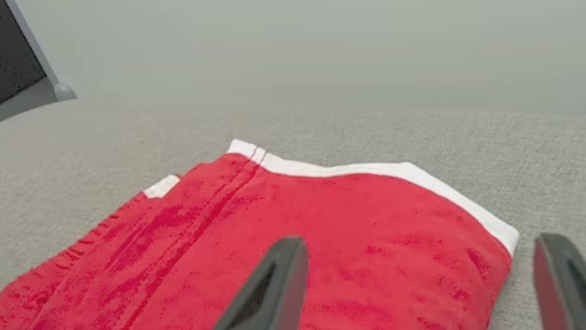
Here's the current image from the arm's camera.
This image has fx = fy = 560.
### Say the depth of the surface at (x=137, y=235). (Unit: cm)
23.5

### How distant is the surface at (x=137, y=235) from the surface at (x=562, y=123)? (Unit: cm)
26.3

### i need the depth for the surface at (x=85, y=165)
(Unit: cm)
44.9

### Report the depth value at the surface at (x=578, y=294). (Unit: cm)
8.3

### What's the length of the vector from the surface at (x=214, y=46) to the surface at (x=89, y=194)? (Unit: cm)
50.7

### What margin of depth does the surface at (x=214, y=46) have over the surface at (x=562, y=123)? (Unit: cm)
52.6

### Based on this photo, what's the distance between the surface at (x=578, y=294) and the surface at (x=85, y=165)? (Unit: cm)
41.5

